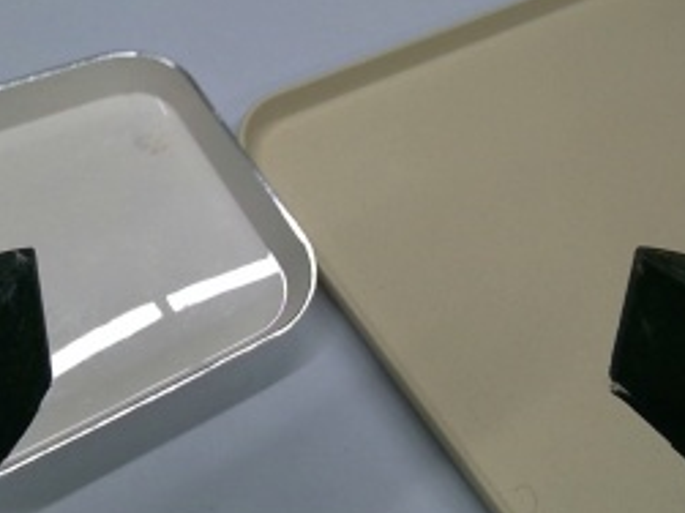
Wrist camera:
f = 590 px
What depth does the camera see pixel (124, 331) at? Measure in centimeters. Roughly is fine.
Approximately 21 cm.

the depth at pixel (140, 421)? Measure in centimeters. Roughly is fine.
Its depth is about 19 cm.

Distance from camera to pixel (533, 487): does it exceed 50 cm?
no

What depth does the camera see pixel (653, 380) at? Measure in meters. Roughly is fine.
0.09 m or so.

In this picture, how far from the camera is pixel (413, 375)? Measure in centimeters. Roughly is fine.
22 cm, roughly.

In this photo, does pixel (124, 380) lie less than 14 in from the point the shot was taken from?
yes

